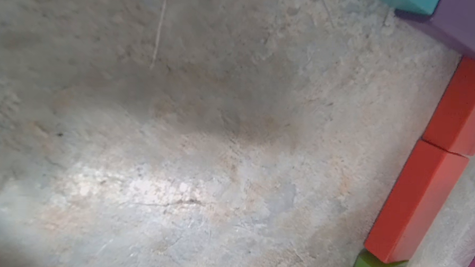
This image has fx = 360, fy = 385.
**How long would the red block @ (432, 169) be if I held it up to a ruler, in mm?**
Estimated 59 mm.

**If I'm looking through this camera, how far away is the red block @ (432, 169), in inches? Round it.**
It's roughly 7 in from the lens.

